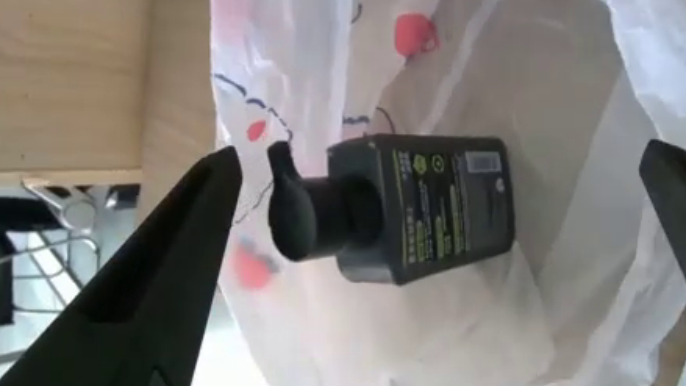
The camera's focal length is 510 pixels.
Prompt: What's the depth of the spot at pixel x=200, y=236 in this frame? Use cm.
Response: 10.3 cm

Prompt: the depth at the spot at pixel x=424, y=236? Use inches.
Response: 8.4 in

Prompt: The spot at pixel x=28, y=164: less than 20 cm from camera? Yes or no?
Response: no

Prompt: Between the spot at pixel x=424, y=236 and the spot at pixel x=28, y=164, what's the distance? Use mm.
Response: 519 mm

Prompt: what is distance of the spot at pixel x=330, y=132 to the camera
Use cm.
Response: 26.1 cm

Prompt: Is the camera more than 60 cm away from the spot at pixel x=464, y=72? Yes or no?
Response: no

